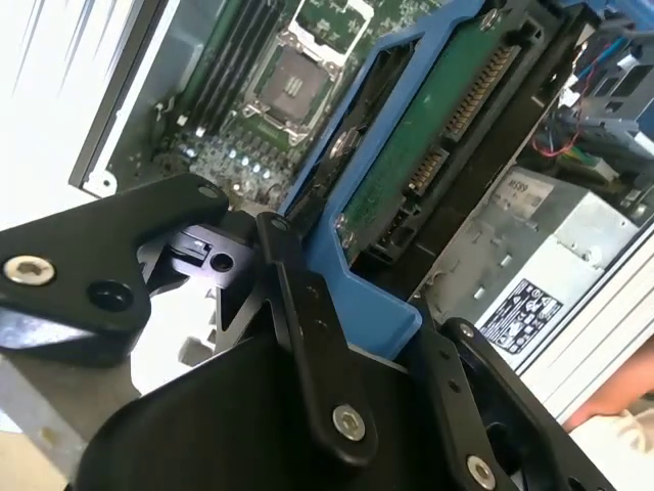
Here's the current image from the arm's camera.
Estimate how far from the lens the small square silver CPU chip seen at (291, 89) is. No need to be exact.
about 17 inches

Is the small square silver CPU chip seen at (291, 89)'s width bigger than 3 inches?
no

